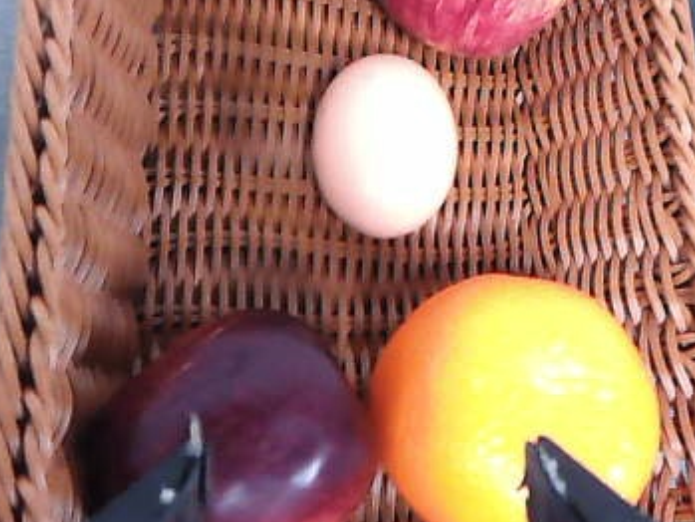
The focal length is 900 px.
Let me know the depth of the spot at pixel x=247, y=379.
(1) 9.5 cm (2) 99.5 cm (3) 45.5 cm (4) 20.8 cm
4
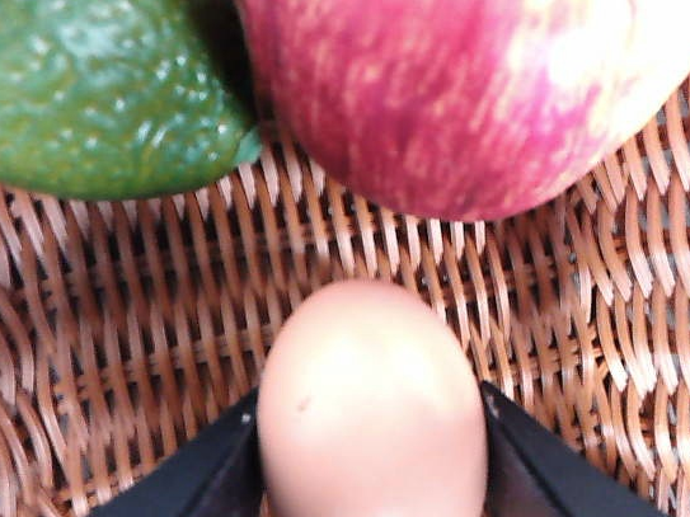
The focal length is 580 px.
Let me know the depth of the spot at pixel x=606, y=380.
(1) 14.0 cm (2) 7.7 cm
1
